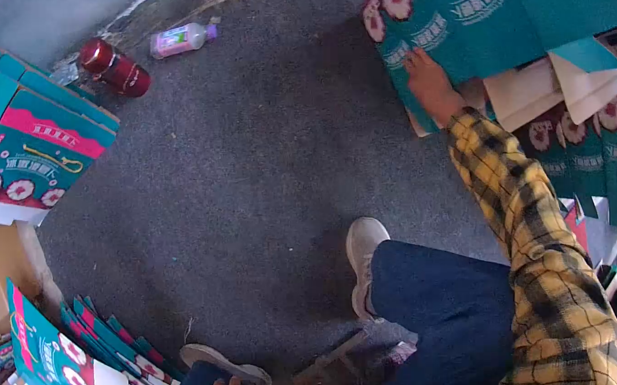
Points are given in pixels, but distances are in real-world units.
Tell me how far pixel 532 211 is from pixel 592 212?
0.692m

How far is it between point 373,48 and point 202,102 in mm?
424

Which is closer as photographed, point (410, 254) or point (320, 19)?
point (410, 254)

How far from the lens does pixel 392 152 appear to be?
0.630 metres

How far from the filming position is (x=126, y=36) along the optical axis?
0.483 m

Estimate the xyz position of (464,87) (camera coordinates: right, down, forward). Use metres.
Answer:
(0.249, -0.172, 0.380)

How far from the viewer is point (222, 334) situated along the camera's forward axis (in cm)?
63.8

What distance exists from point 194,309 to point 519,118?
2.628ft

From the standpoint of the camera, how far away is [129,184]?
0.592 metres

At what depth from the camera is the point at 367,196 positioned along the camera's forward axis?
63.6 cm

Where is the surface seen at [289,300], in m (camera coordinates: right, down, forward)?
(-0.050, 0.259, 0.640)

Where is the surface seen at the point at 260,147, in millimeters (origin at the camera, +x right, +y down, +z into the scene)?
(-107, -99, 610)

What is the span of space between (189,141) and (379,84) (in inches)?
18.22

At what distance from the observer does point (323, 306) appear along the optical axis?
64.1 cm

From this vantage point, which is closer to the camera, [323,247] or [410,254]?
[410,254]

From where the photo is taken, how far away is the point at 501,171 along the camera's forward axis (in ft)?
0.816

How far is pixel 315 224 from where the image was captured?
63.3 centimetres

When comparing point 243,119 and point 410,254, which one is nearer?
point 410,254

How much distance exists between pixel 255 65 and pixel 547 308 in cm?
67.2

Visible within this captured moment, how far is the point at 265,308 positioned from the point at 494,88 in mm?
657

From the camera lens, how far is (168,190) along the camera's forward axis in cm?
60.1
